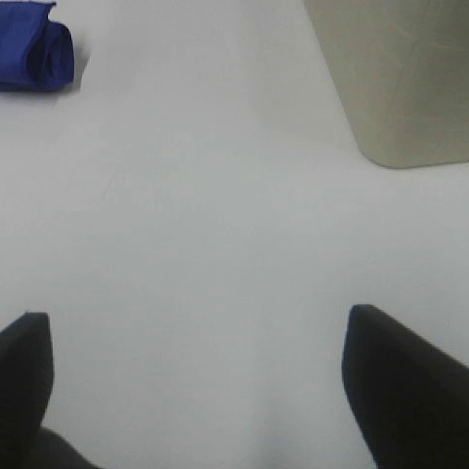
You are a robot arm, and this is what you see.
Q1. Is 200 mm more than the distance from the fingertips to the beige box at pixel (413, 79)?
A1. No.

